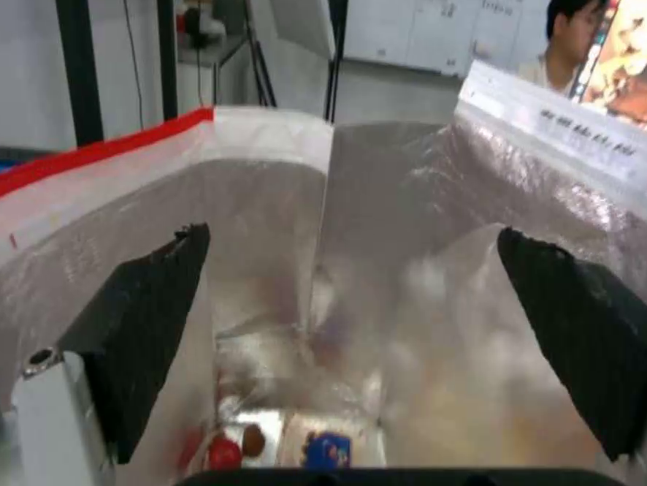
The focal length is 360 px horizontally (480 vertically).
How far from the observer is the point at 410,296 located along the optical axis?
317mm

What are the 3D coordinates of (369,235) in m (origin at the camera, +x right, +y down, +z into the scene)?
(0.040, -0.005, 0.309)

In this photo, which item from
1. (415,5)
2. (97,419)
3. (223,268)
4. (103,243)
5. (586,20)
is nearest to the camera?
(97,419)

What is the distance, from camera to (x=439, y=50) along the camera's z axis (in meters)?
2.633

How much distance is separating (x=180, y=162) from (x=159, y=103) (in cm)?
119.1

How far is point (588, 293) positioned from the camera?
0.086 m

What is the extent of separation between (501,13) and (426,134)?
2.864 meters

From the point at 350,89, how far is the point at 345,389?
100.74 inches

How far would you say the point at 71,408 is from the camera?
0.205 ft

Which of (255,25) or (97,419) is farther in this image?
(255,25)

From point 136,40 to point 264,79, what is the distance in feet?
4.909

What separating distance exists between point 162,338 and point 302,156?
200mm

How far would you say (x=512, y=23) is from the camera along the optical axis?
257.8cm

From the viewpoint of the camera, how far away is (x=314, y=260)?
32.6cm

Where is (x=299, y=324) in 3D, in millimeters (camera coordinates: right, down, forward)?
(-24, 62, 359)

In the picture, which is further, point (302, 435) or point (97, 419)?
point (302, 435)

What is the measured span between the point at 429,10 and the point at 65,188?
2800 mm

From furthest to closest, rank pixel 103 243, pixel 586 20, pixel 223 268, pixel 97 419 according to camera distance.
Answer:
pixel 586 20, pixel 223 268, pixel 103 243, pixel 97 419

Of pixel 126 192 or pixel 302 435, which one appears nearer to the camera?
pixel 126 192

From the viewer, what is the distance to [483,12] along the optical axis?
100.35 inches

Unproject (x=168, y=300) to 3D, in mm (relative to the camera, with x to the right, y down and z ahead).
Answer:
(-42, 12, 97)

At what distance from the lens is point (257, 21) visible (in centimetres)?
257.1

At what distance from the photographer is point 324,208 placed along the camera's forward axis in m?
0.301
